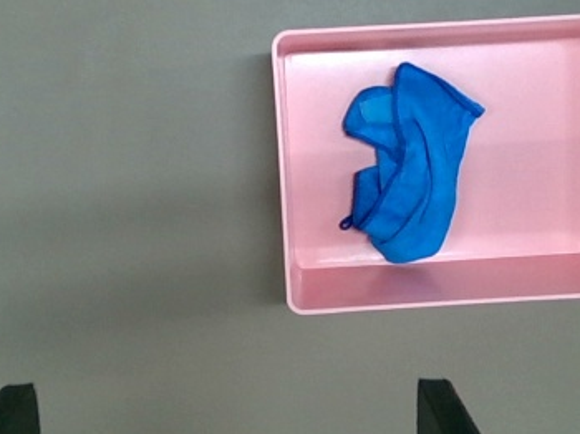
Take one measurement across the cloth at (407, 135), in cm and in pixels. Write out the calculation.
True size ~ 17.5 cm
Edge pixels: (375, 247), (426, 72)
Apparent size = sqrt((426 - 375)**2 + (247 - 72)**2) = 182 px
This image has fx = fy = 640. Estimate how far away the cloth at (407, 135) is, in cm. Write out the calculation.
Depth = focal length * true size / apparent size = 640 * 17.5 / 182 = 61.5 cm
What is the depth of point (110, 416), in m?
0.671
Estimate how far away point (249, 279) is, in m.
0.651
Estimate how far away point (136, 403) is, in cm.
66.9
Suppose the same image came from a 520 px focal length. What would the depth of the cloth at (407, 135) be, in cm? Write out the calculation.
Depth = focal length * true size / apparent size = 520 * 17.5 / 182 = 50.0 cm
